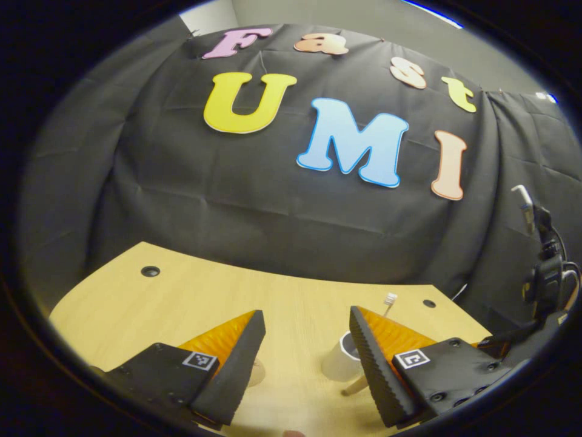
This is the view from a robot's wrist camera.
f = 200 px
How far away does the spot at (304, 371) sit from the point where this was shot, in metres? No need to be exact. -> 0.26 metres
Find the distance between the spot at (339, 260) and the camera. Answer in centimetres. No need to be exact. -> 80 centimetres
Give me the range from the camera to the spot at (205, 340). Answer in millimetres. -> 86 millimetres
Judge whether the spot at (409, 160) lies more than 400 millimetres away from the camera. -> Yes
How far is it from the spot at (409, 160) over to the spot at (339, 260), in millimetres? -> 596 millimetres
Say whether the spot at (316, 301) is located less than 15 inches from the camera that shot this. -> No
